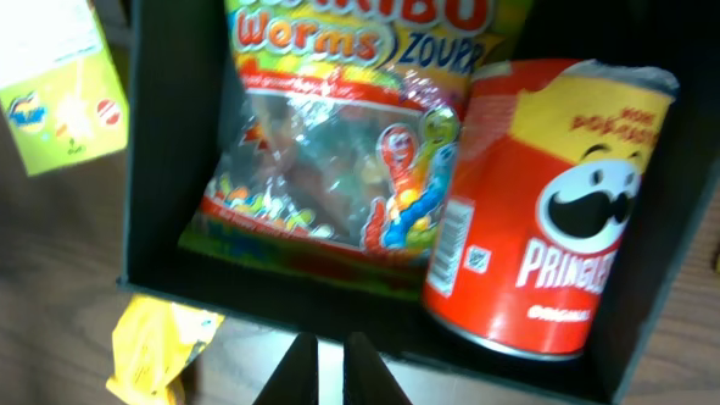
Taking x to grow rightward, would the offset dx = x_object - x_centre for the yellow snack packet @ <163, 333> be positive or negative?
Negative.
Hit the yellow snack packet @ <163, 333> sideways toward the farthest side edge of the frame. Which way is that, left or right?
Right.
